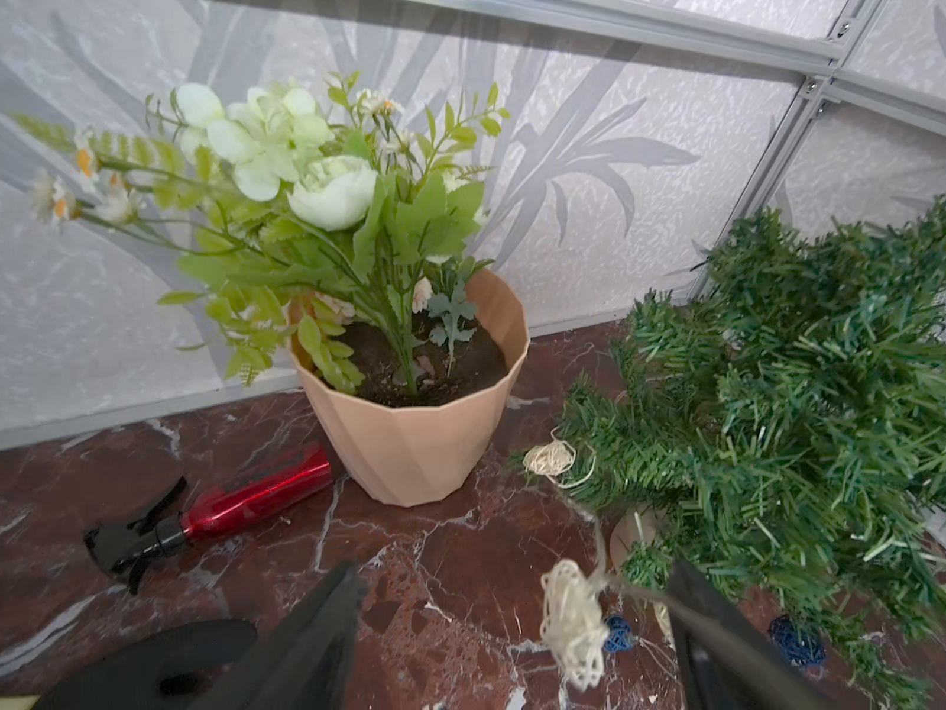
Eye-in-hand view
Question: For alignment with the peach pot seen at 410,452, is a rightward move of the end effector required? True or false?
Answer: False.

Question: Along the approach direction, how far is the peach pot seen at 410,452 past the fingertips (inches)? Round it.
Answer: Roughly 7 inches.

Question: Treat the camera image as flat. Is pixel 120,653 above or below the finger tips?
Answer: Below.

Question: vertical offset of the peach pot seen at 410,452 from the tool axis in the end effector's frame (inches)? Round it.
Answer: 5 inches down.

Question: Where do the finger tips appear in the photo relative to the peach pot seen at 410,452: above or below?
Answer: Below.

